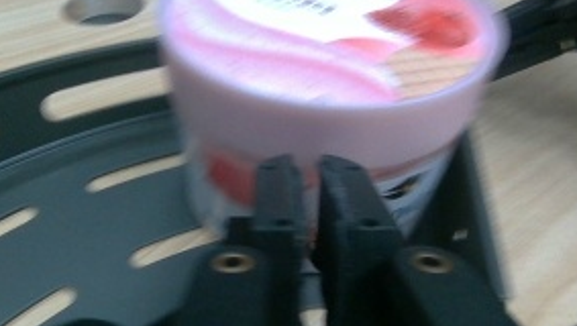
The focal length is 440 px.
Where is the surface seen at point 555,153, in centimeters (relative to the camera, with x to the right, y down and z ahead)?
(11.8, -0.4, 20.1)

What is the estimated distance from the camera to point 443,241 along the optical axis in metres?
0.144

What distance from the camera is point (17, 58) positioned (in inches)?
9.07

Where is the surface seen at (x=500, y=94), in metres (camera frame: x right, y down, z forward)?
(0.107, -0.034, 0.231)

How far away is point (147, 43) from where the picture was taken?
17.1 centimetres

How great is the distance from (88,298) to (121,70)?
0.287 ft

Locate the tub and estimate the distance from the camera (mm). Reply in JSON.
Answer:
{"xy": [323, 47], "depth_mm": 114}

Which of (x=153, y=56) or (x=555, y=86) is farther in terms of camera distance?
(x=555, y=86)

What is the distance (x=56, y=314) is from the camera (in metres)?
0.131

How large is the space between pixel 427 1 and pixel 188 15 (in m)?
0.070

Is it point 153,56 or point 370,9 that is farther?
point 153,56

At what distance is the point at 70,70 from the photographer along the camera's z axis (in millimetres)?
163

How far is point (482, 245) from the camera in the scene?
0.115 m

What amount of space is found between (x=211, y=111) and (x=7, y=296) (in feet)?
0.305

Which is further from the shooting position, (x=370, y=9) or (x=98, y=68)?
(x=98, y=68)

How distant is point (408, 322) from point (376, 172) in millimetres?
53

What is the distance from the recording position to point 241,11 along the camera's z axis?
12.4 centimetres

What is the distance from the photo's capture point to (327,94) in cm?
10.0
